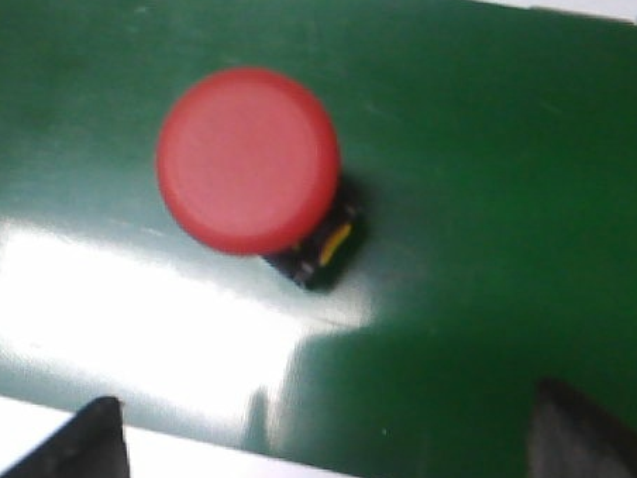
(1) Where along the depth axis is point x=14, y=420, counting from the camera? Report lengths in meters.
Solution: Roughly 0.283 m.
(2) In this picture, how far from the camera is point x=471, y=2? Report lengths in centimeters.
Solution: Roughly 22.0 cm.
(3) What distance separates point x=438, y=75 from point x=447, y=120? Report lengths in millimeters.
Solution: Roughly 15 mm.
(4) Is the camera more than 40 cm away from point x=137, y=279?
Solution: Nope.
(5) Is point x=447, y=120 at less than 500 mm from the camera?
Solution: Yep.
